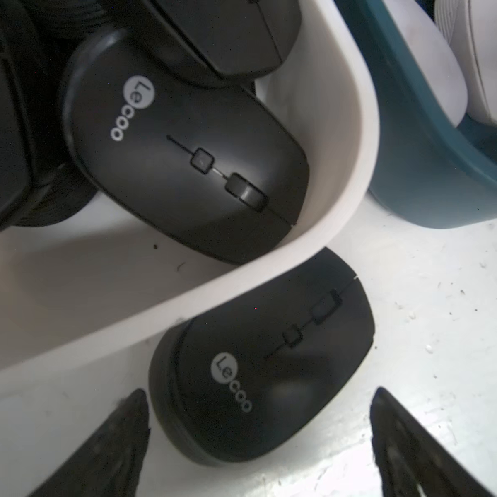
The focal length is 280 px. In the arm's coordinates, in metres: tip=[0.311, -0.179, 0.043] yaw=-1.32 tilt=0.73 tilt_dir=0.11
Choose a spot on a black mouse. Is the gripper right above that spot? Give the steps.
Black mouse: at (247, 370)
Going straight down, the gripper lands at: (257, 399)
Offset right in the image ≈ -0.004 m
Offset up in the image ≈ 0.009 m
Image right, in the arm's axes = (cos(yaw), sin(yaw)) = (cos(-1.32), sin(-1.32)) = (0.248, -0.969)
Image up, in the arm's axes = (-sin(yaw), cos(yaw)) = (0.969, 0.248)
Move = offset right × image right + offset up × image up = -0.004 × (0.248, -0.969) + 0.009 × (0.969, 0.248) = (0.008, 0.006) m
Target = tip + move = (0.311, -0.179) + (0.008, 0.006) = (0.319, -0.173) m
Distance to move = √(0.008² + 0.006²) = 0.010 m
Lined up (within 0.02 m)? 0.010 < 0.02, so yes
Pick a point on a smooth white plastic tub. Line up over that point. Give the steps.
Smooth white plastic tub: at (49, 275)
Going straight down, the gripper lands at: (257, 399)
Offset right in the image ≈ -0.089 m
Offset up in the image ≈ 0.043 m
Image right, in the arm's axes = (cos(yaw), sin(yaw)) = (cos(-1.32), sin(-1.32)) = (0.248, -0.969)
Image up, in the arm's axes = (-sin(yaw), cos(yaw)) = (0.969, 0.248)
Move = offset right × image right + offset up × image up = -0.089 × (0.248, -0.969) + 0.043 × (0.969, 0.248) = (0.020, 0.097) m
Target = tip + move = (0.311, -0.179) + (0.020, 0.097) = (0.331, -0.082) m
Distance to move = √(0.020² + 0.097²) = 0.099 m
Lined up before moving (within 0.02 m)? 0.099 ≥ 0.02, so no
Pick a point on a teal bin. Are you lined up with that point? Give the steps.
Teal bin: at (471, 173)
Going straight down, the gripper lands at: (257, 399)
Offset right in the image ≈ 0.061 m
Offset up in the image ≈ 0.064 m
Image right, in the arm's axes = (cos(yaw), sin(yaw)) = (cos(-1.32), sin(-1.32)) = (0.248, -0.969)
Image up, in the arm's axes = (-sin(yaw), cos(yaw)) = (0.969, 0.248)
Move = offset right × image right + offset up × image up = 0.061 × (0.248, -0.969) + 0.064 × (0.969, 0.248) = (0.077, -0.043) m
Target = tip + move = (0.311, -0.179) + (0.077, -0.043) = (0.388, -0.222) m
Distance to move = √(0.077² + (-0.043)²) = 0.088 m
Lined up (within 0.02 m)? 0.088 ≥ 0.02, so no
